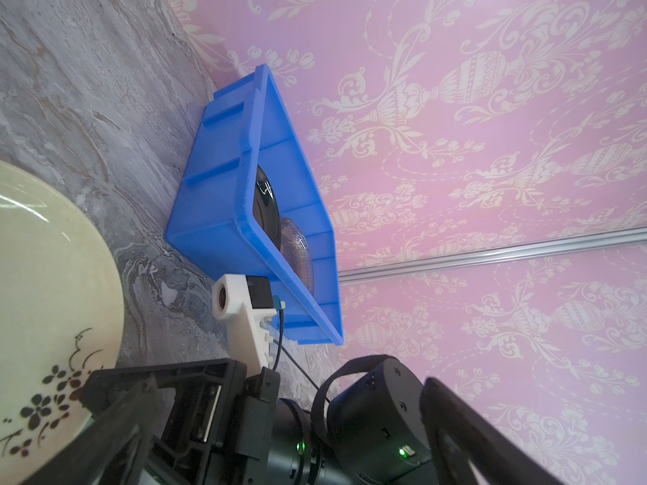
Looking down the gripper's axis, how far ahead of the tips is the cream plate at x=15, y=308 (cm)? 5.1 centimeters forward.
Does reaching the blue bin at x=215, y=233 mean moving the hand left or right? The blue bin at x=215, y=233? left.
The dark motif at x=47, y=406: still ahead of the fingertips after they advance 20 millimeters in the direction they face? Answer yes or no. yes
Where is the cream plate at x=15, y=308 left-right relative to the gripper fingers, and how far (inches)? Roughly 5.8 inches to the left for the cream plate at x=15, y=308.
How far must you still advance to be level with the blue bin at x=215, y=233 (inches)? The blue bin at x=215, y=233 is 5.9 inches ahead.
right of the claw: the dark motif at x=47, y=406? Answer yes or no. no
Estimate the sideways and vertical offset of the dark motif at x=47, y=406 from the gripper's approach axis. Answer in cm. Aligning the claw with the dark motif at x=47, y=406 in the gripper's own frame takes 13.1 centimeters to the left and 5.4 centimeters down.
